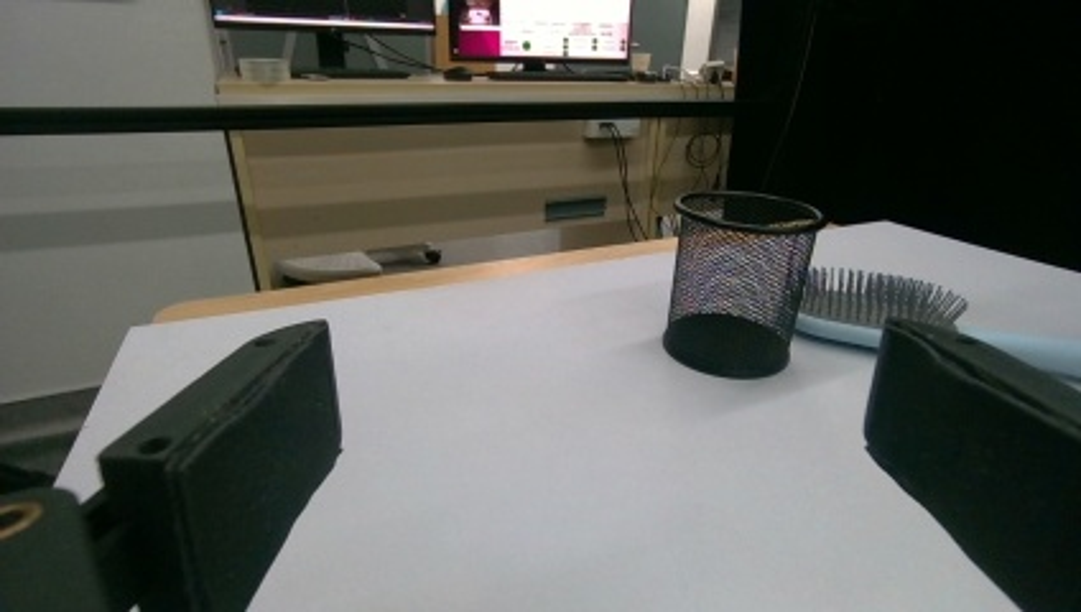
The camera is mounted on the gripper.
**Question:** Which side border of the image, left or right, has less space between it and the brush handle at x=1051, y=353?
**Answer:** Right.

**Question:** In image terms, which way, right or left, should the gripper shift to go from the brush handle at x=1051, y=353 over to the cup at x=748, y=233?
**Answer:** Left.

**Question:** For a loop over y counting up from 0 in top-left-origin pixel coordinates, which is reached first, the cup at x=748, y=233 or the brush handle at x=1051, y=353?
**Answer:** The cup.

